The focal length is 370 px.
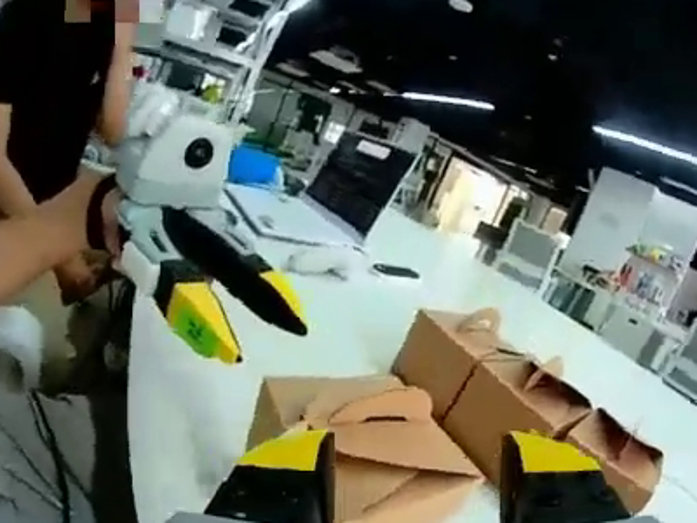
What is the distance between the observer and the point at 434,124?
5.160 metres

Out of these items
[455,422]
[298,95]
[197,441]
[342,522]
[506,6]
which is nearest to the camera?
[342,522]

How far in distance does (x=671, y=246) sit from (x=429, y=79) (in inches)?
158.66

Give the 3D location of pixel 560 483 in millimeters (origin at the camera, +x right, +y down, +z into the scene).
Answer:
(49, 55, 66)

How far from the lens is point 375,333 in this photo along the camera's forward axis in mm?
480

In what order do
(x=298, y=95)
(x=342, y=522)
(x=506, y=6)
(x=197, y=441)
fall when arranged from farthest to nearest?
1. (x=298, y=95)
2. (x=506, y=6)
3. (x=197, y=441)
4. (x=342, y=522)

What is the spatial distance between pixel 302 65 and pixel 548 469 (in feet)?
20.364

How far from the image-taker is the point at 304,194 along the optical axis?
42.01 inches

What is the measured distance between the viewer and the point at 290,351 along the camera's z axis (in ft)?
1.222

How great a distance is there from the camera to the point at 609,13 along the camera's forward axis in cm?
165.0

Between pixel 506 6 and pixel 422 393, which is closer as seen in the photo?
pixel 422 393

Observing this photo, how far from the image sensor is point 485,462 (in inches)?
10.90

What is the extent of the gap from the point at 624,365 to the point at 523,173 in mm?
4799

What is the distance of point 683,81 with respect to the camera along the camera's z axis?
1.680 metres

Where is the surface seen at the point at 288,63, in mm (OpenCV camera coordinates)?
(-1110, -3209, 5352)

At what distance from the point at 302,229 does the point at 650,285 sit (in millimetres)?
3923

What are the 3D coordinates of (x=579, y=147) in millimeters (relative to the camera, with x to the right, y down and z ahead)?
(3313, -1722, 4403)

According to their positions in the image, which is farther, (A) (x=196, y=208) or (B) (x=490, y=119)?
(B) (x=490, y=119)

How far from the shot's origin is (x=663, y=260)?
285.9 cm

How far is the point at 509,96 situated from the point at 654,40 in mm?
2683

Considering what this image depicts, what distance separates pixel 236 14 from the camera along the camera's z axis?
2.745 metres

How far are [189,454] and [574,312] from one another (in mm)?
4758

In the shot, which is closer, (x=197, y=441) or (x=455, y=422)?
(x=197, y=441)
